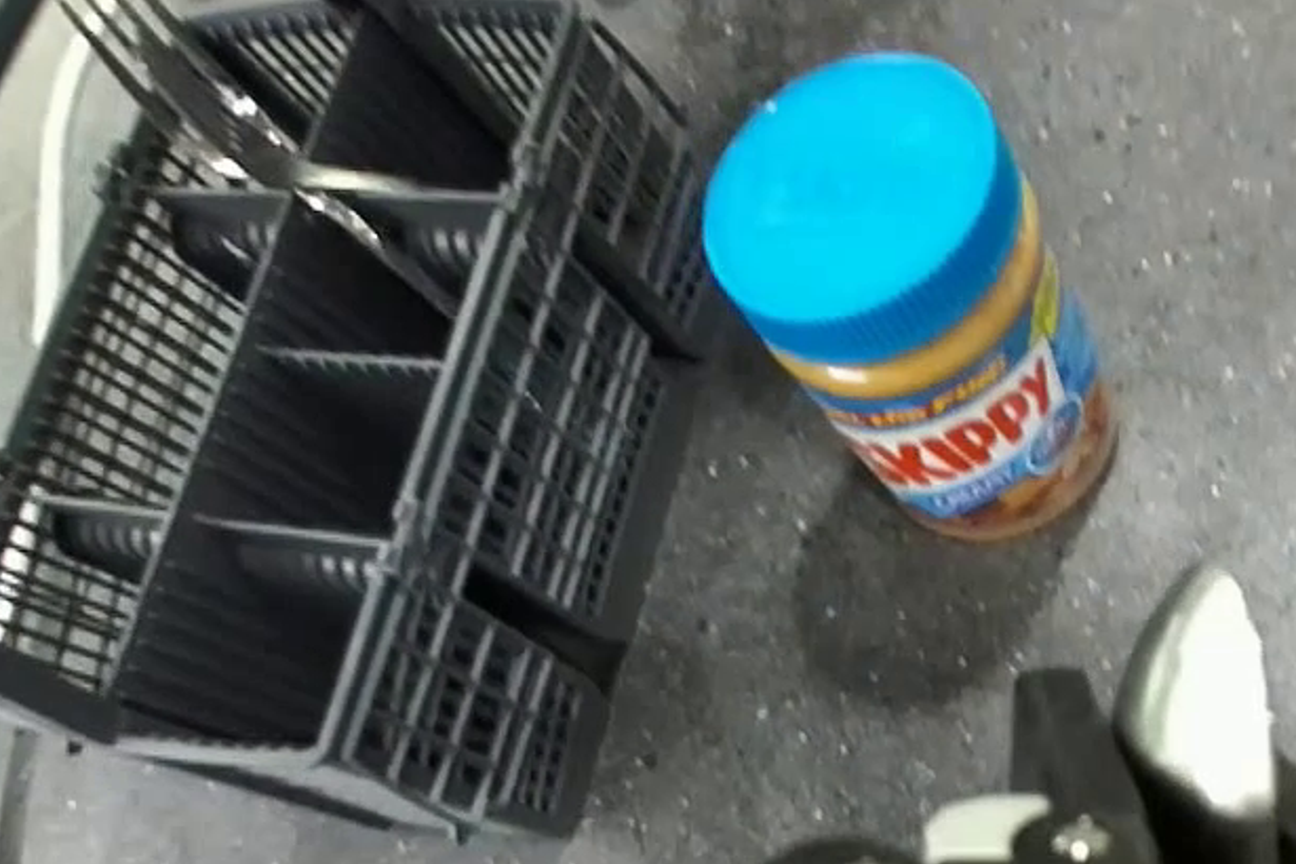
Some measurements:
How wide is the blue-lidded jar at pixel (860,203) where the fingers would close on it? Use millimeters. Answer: 64 mm
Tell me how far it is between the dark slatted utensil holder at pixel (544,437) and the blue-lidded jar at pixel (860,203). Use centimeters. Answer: 12.8 cm
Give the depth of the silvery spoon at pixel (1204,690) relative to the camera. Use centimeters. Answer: 15.5 cm
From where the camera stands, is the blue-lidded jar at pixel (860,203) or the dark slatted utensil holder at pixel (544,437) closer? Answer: the blue-lidded jar
